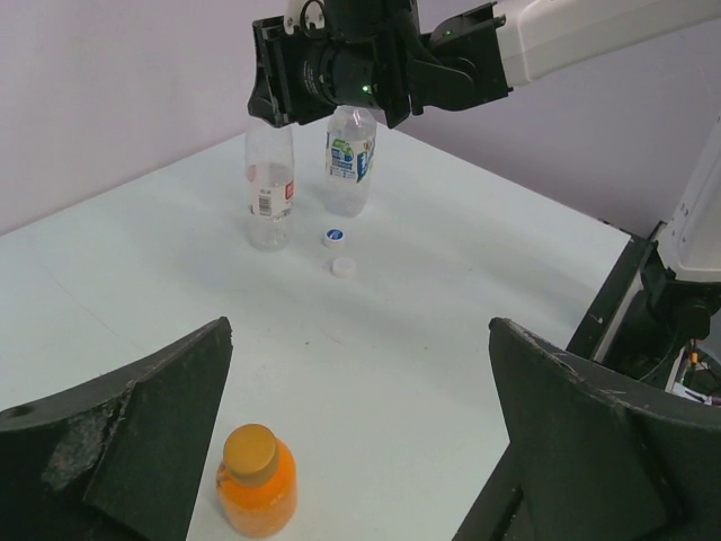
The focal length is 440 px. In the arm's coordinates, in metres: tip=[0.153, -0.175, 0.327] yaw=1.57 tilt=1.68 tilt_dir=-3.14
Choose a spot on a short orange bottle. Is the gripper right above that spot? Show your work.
Short orange bottle: at (257, 487)
Spot straight below the gripper: below the image
Error right in the image ≈ -0.063 m
Error up in the image ≈ 0.029 m
Image right, in the arm's axes = (cos(yaw), sin(yaw)) = (cos(1.57), sin(1.57)) = (0.001, 1.000)
Image up, in the arm's axes = (-sin(yaw), cos(yaw)) = (-1.000, 0.001)
Move = error right · image right + error up · image up = -0.063 · (0.001, 1.000) + 0.029 · (-1.000, 0.001) = (-0.029, -0.063) m
Goal = tip + move = (0.153, -0.175) + (-0.029, -0.063) = (0.124, -0.238) m
Length of the move = √((-0.029)² + (-0.063)²) = 0.069 m
Lined up (within 0.02 m)? 0.069 ≥ 0.02, so no
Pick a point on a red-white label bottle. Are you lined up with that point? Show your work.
Red-white label bottle: at (270, 186)
Spot straight below the gripper: below the image
Error right in the image ≈ -0.101 m
Error up in the image ≈ 0.386 m
Image right, in the arm's axes = (cos(yaw), sin(yaw)) = (cos(1.57), sin(1.57)) = (0.001, 1.000)
Image up, in the arm's axes = (-sin(yaw), cos(yaw)) = (-1.000, 0.001)
Move = error right · image right + error up · image up = -0.101 · (0.001, 1.000) + 0.386 · (-1.000, 0.001) = (-0.386, -0.101) m
Goal = tip + move = (0.153, -0.175) + (-0.386, -0.101) = (-0.233, -0.276) m
Length of the move = √((-0.386)² + (-0.101)²) = 0.399 m
Lined up (within 0.02 m)? 0.399 ≥ 0.02, so no
